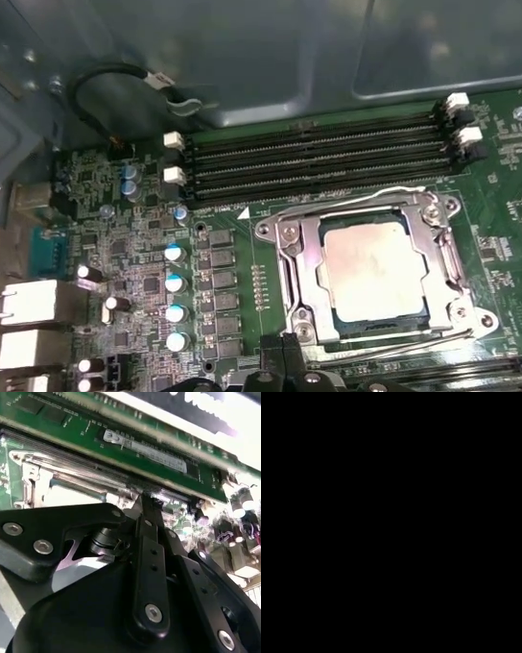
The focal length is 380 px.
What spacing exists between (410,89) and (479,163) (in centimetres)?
5.3

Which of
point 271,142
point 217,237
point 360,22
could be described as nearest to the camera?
point 360,22

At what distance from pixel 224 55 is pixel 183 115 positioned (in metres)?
0.04

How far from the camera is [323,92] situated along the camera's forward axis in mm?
201

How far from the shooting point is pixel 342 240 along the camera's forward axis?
0.18m

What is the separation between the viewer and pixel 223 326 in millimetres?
169

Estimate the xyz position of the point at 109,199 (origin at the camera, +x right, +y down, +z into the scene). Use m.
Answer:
(-0.082, 0.002, 0.205)

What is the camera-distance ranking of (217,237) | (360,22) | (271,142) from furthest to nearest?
1. (271,142)
2. (217,237)
3. (360,22)

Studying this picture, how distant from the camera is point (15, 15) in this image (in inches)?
5.39

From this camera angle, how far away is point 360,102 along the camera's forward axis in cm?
21.0

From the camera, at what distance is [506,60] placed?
0.634 ft

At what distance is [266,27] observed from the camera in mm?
159

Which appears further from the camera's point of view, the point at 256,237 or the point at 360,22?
the point at 256,237

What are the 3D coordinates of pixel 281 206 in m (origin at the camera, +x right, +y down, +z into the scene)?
(0.011, 0.006, 0.196)

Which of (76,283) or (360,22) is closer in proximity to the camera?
(360,22)

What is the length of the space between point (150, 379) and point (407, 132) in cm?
17.8

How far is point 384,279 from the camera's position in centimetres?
17.1

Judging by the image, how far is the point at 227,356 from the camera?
168 mm

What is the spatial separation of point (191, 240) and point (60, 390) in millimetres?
88

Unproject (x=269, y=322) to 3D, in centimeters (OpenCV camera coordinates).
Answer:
(0.4, 5.9, 17.5)

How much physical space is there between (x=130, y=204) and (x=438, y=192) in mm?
160

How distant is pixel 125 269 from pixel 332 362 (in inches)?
4.28

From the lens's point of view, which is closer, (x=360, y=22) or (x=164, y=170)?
(x=360, y=22)
